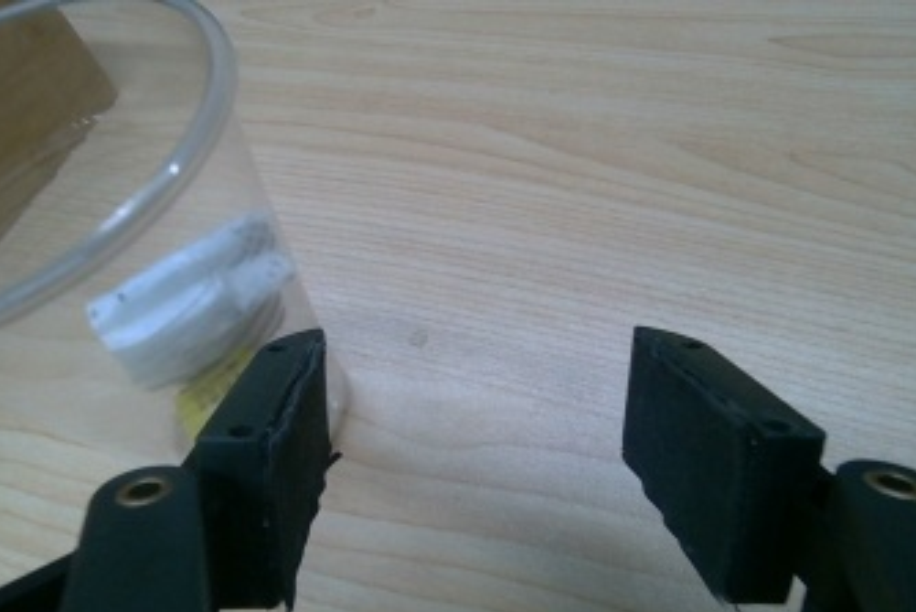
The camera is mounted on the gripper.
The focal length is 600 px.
I'm about to grab the white tea bag. How wide is it? [centimeters] Format: JSON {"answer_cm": 2.3}
How long is the white tea bag from one end to the other? [centimeters] Format: JSON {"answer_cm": 3.8}
